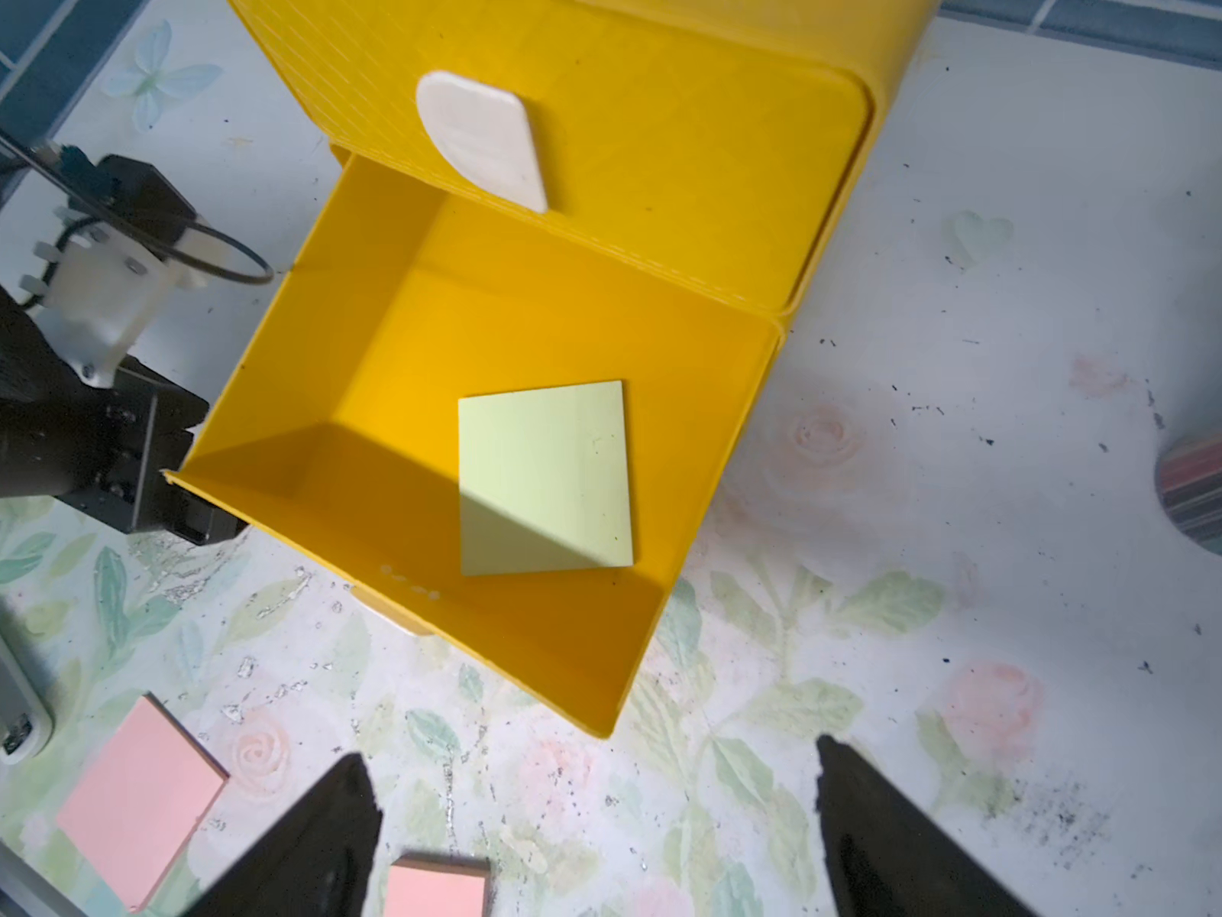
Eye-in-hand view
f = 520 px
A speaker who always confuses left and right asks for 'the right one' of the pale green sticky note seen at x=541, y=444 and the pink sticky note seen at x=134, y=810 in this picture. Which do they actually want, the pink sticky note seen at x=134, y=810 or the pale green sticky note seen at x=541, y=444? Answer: The pink sticky note
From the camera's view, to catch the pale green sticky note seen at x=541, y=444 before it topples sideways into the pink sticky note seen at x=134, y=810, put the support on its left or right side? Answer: Left
